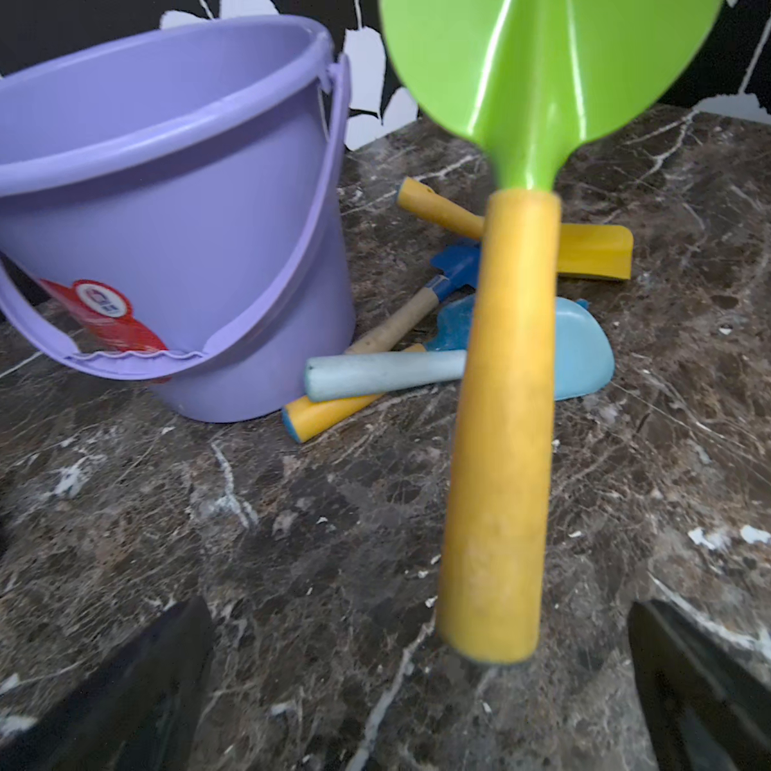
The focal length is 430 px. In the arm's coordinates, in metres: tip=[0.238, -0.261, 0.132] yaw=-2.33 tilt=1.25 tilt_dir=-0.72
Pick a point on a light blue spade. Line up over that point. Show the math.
Light blue spade: pixel (361, 373)
Spot straight below the gripper: (452, 717)
Error right in the picture ~ -0.043 m
Error up in the picture ~ 0.152 m
Picture right, in the arm's axes = (cos(yaw), sin(yaw)) = (cos(-2.33), sin(-2.33)) = (-0.688, -0.725)
Picture up, in the arm's axes = (-sin(yaw), cos(yaw)) = (0.725, -0.688)
Move = error right * picture right + error up * picture up = -0.043 * (-0.688, -0.725) + 0.152 * (0.725, -0.688) = (0.140, -0.073) m
New position = tip + move = (0.238, -0.261) + (0.140, -0.073) = (0.378, -0.334) m
Length of the move = sqrt(0.140**2 + (-0.073)**2) = 0.158 m
Lined up already (within 0.02 m)? 0.158 >= 0.02, so no
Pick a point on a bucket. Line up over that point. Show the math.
Bucket: pixel (142, 164)
Spot straight below the gripper: (452, 717)
Error right in the picture ~ -0.098 m
Error up in the picture ~ 0.138 m
Picture right, in the arm's axes = (cos(yaw), sin(yaw)) = (cos(-2.33), sin(-2.33)) = (-0.688, -0.725)
Picture up, in the arm's axes = (-sin(yaw), cos(yaw)) = (0.725, -0.688)
Move = error right * picture right + error up * picture up = -0.098 * (-0.688, -0.725) + 0.138 * (0.725, -0.688) = (0.167, -0.024) m
New position = tip + move = (0.238, -0.261) + (0.167, -0.024) = (0.405, -0.285) m
Length of the move = sqrt(0.167**2 + (-0.024)**2) = 0.169 m
Lined up already (within 0.02 m)? 0.169 >= 0.02, so no
